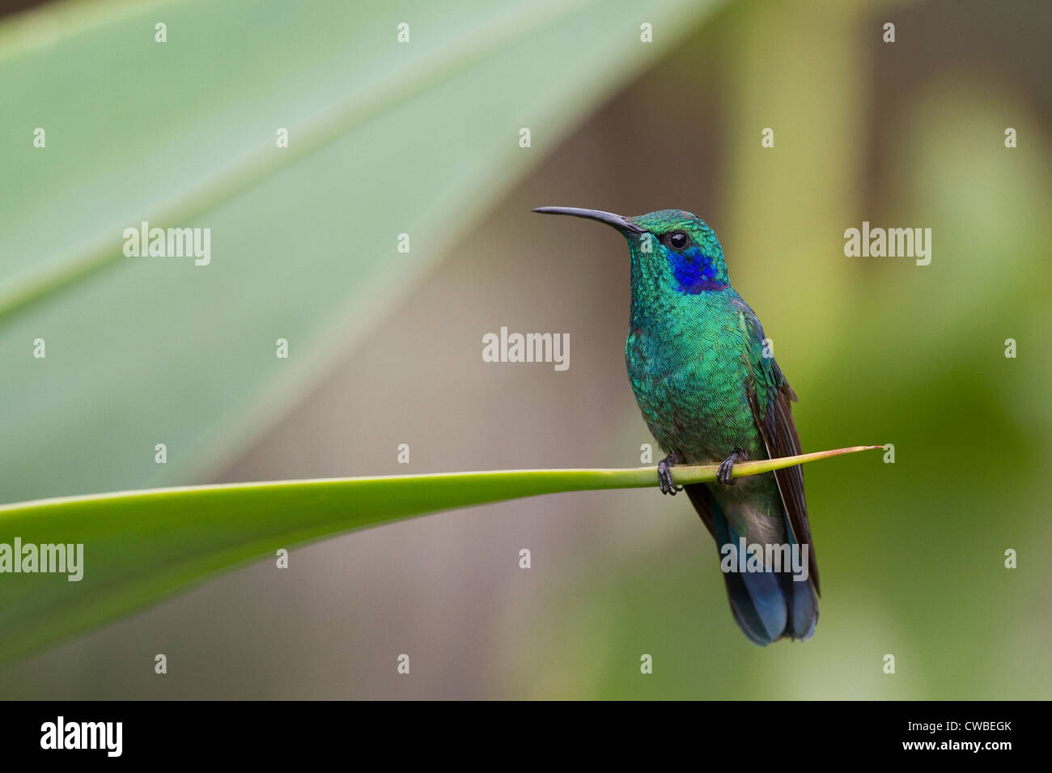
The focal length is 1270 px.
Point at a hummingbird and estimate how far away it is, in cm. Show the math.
Location: (716, 412)
Opposite edges: (651, 214), (802, 639)
Size in the image = √((802 - 651)² + (639 - 214)²) = 451 px
Actual size ≈ 7.9 cm
Depth = focal length × actual size / size in the image = 1270 × 7.9 / 451 = 22.2 cm
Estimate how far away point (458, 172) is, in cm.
16.5
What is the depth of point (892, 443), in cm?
26.0
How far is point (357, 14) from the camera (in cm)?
17.5
